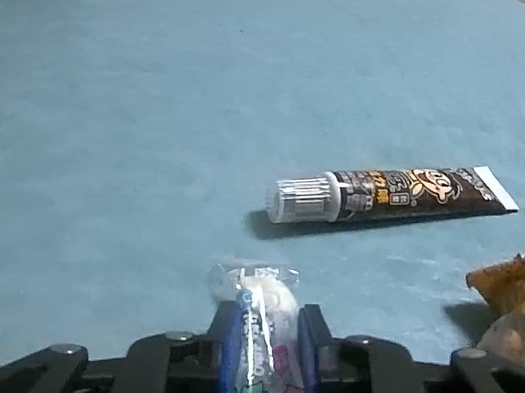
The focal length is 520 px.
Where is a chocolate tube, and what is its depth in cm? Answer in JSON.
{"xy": [331, 197], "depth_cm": 21.5}
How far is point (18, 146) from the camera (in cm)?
25.2
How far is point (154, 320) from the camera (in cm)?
17.6
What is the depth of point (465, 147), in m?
0.293
